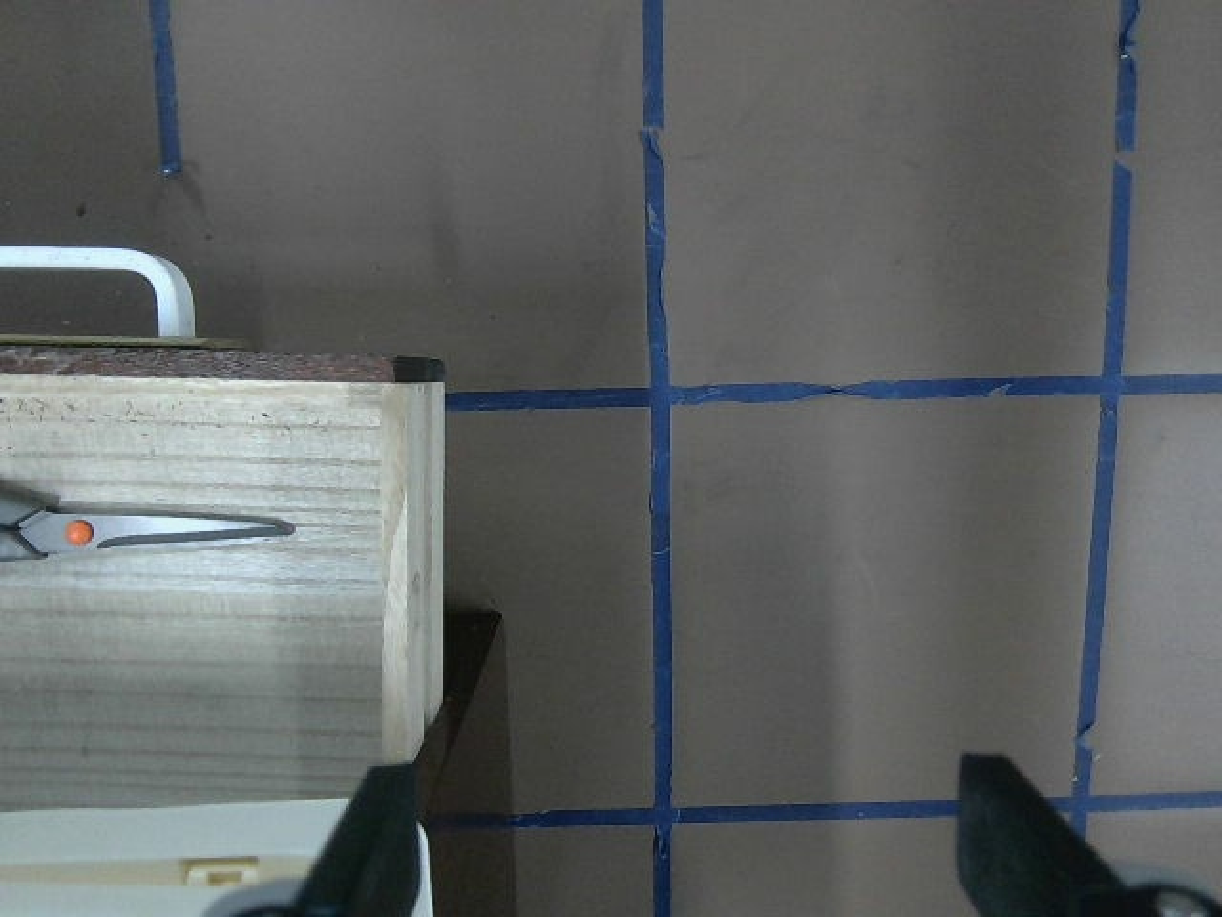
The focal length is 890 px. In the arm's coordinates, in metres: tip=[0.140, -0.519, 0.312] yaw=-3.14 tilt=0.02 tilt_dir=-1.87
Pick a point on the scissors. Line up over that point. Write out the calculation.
Scissors: at (35, 530)
Going straight down, the gripper lands at: (636, 508)
Offset right in the picture: about -0.239 m
Offset up in the picture: about 0.016 m (measured parallel to the ground, though from here the point appears below the landing spot)
Picture right, in the arm's axes = (cos(yaw), sin(yaw)) = (cos(-3.14), sin(-3.14)) = (-1.000, -0.002)
Picture up, in the arm's axes = (-sin(yaw), cos(yaw)) = (0.002, -1.000)
Move = offset right * picture right + offset up * picture up = -0.239 * (-1.000, -0.002) + 0.016 * (0.002, -1.000) = (0.239, -0.016) m
Goal = tip + move = (0.140, -0.519) + (0.239, -0.016) = (0.379, -0.535) m
Length of the move = sqrt(0.239^2 + (-0.016)^2) = 0.240 m
Lined up before the move (within 0.02 m)? 0.240 >= 0.02, so no
